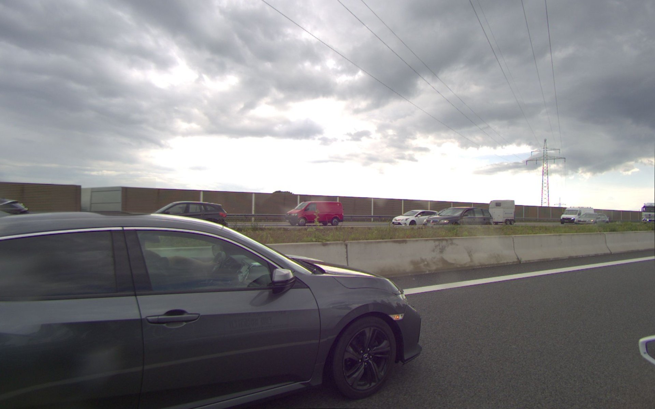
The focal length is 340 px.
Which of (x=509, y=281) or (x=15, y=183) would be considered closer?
(x=509, y=281)

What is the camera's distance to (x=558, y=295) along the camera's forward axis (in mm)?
6080

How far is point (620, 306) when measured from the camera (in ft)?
17.4

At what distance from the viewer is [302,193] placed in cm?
3683

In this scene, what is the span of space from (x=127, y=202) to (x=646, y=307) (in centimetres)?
3227

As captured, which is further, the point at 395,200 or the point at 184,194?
the point at 395,200

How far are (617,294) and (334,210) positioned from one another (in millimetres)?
22133

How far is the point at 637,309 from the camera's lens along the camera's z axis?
5172 mm

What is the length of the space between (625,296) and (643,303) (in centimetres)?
48

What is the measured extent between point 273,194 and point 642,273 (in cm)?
3032

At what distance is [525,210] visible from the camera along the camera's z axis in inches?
2409

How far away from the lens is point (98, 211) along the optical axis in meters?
25.8

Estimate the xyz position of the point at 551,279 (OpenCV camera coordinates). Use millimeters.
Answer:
(4828, 1531, 7330)

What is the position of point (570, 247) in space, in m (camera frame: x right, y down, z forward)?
(8.45, 1.37, 11.80)

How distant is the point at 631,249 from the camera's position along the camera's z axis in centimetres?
1345

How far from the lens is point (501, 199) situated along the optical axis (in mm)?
39322

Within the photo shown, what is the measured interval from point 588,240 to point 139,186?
31.1 m

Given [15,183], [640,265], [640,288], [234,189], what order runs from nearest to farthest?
[640,288] → [640,265] → [15,183] → [234,189]

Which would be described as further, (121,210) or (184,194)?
(184,194)

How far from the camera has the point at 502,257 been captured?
31.9 ft

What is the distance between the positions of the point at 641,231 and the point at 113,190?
34822 mm

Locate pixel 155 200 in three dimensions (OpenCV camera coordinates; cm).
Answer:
(-1544, -57, 2966)

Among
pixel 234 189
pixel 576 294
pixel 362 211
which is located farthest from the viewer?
pixel 362 211
